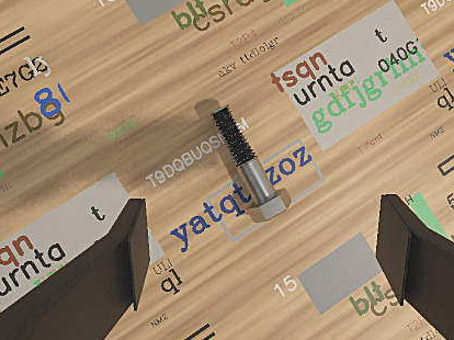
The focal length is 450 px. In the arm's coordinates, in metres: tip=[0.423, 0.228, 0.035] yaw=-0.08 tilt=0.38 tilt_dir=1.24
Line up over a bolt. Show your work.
Bolt: pixel (251, 171)
Spot straight below the gripper: (235, 196)
Gap right in the image ≈ 0.007 m
Gap up in the image ≈ 0.014 m
Image right, in the arm's axes = (cos(yaw), sin(yaw)) = (cos(-0.08), sin(-0.08)) = (0.997, -0.080)
Image up, in the arm's axes = (-sin(yaw), cos(yaw)) = (0.080, 0.997)
Move = gap right × image right + gap up × image up = 0.007 × (0.997, -0.080) + 0.014 × (0.080, 0.997) = (0.008, 0.013) m
Target = tip + move = (0.423, 0.228) + (0.008, 0.013) = (0.431, 0.241) m
Length of the move = √(0.008² + 0.013²) = 0.015 m
Lined up before moving (within 0.02 m)? 0.015 < 0.02, so yes
